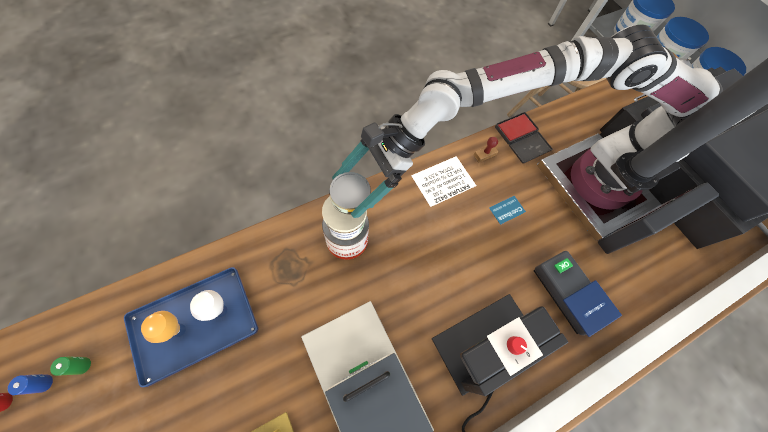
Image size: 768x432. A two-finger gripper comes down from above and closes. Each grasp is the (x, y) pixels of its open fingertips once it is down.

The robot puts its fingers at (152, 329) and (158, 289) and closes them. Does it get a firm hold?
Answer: No

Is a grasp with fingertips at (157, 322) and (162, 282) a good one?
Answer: No

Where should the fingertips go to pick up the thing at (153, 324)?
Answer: [[154, 348], [171, 306]]

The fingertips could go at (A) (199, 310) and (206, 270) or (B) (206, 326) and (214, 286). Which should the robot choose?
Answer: B

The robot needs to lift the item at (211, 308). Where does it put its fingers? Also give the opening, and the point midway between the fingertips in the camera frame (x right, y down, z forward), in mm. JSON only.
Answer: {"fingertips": [[198, 325], [219, 287]], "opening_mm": 78, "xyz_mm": [-350, 181, 680]}

